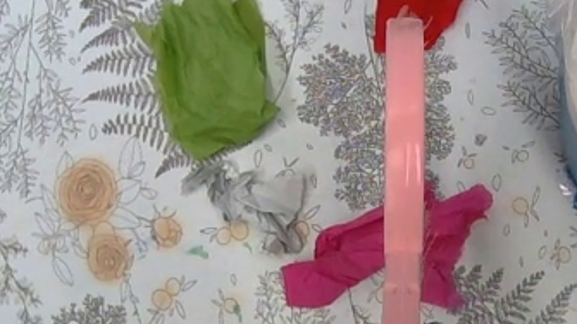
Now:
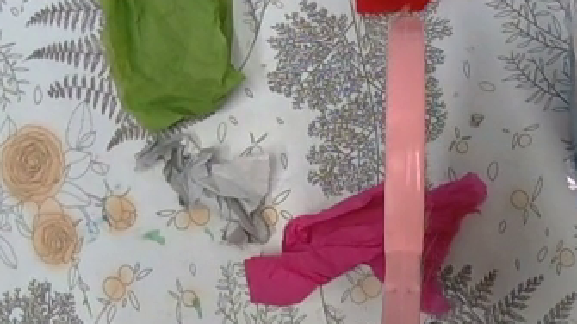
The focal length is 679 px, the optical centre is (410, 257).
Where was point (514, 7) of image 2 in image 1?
[508, 44]
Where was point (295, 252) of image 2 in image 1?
[326, 258]
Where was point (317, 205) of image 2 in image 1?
[344, 218]
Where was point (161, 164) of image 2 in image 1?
[204, 187]
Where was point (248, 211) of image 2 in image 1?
[284, 224]
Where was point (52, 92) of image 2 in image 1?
[106, 129]
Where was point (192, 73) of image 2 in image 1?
[235, 106]
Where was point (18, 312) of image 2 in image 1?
out of view
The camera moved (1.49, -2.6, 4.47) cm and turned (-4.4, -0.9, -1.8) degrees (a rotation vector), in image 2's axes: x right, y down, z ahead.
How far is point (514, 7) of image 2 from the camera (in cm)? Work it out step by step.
Same point in image 1: (508, 44)
Lens distortion: small
Without the rotation = (508, 44) rotated by (4.4, 0.9, 1.8) degrees = (529, -12)
Shift in y = -12 - 7 = -19 px
Pixels from centre = -12 - 257 = -269 px
Depth = (focal length * move down - pixels from centre * move ahead) / shift = (679 * (-2.6) - (-269) * 4.47) / (-19) = (-1765.4 - (-1202.43)) / (-19) = -562.97 / (-19) = 29.6 cm
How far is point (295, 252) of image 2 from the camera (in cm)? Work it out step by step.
Same point in image 1: (326, 258)
Lens distortion: small
Without the rotation = (326, 258) rotated by (4.4, 0.9, 1.8) degrees = (337, 203)
Shift in y = 203 - 252 = -49 px
Pixels from centre = 203 - 257 = -54 px
Depth = (focal length * move down - pixels from centre * move ahead) / shift = (679 * (-2.6) - (-54) * 4.47) / (-49) = (-1765.4 - (-241.38)) / (-49) = -1524.02 / (-49) = 31.1 cm
